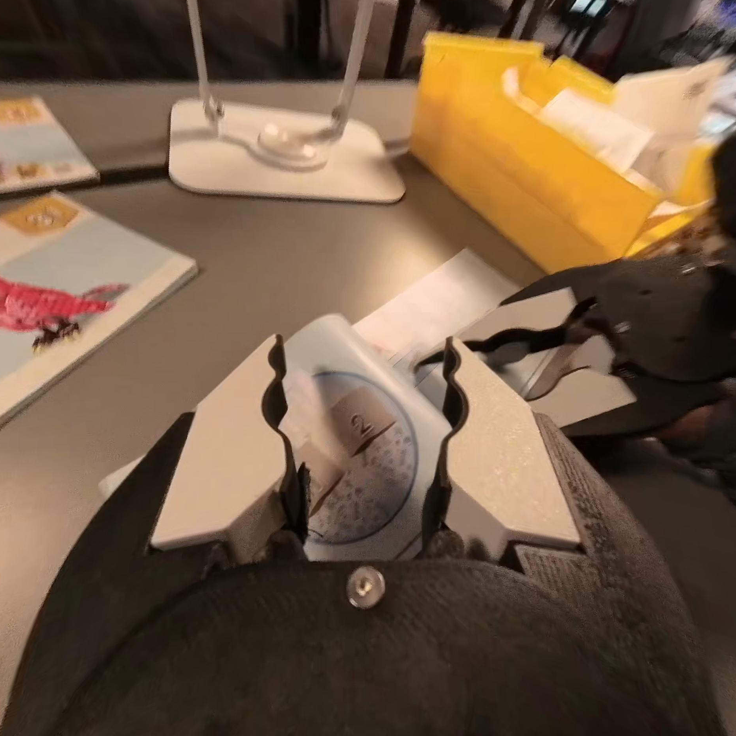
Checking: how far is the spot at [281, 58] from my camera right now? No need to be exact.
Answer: Roughly 221 centimeters from the viewpoint.
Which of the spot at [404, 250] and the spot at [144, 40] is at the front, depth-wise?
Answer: It's the spot at [404, 250].
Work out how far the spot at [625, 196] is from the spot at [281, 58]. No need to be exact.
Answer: The distance is about 291 centimeters.
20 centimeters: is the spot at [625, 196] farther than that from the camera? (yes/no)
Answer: yes
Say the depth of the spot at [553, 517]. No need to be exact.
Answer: Roughly 6 centimeters from the viewpoint.
